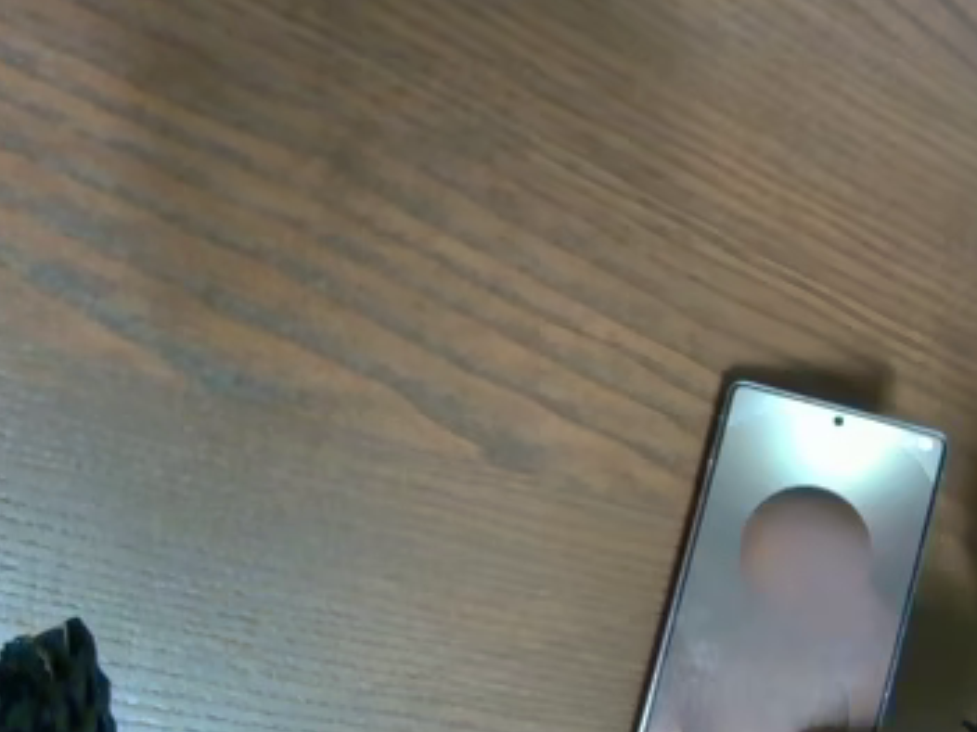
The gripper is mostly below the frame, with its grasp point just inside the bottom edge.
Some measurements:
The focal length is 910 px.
Operator: In a straight line, how far is the phone near <797, 574> from the fingertips?
Robot: approx. 9.6 inches
